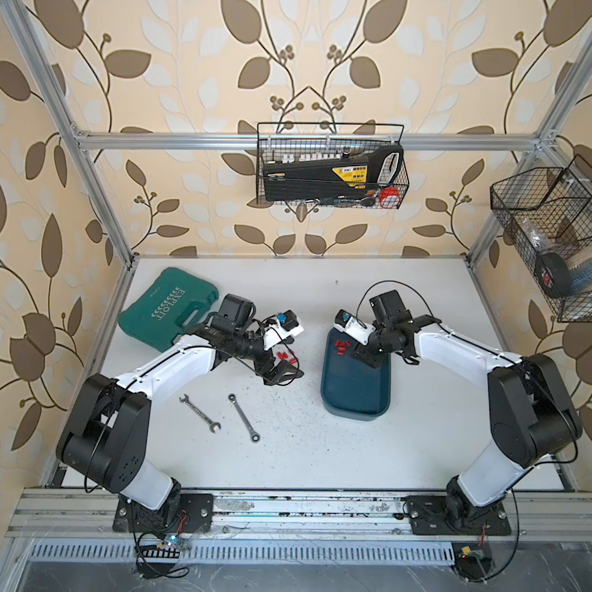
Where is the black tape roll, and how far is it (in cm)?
(553, 275), 67.9 cm
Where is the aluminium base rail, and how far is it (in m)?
(238, 519), 0.755 m
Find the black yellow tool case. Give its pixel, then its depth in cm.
(353, 176), 84.9 cm
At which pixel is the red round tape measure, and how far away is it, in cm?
(389, 196), 87.7 cm
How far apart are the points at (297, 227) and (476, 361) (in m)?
0.744
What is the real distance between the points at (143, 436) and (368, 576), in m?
0.547
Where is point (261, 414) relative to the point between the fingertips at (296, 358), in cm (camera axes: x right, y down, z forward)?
-8.3, 14.9, 6.3
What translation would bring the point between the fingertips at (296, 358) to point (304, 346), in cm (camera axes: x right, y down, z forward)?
3.2, 0.0, 19.1
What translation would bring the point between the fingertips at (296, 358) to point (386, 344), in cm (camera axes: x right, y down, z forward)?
19.1, -3.8, -4.9
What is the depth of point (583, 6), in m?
0.735
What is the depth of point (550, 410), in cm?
48.9
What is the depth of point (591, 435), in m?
0.810
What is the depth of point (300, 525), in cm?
74.4
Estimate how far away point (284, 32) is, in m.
0.765
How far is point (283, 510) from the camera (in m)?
0.766
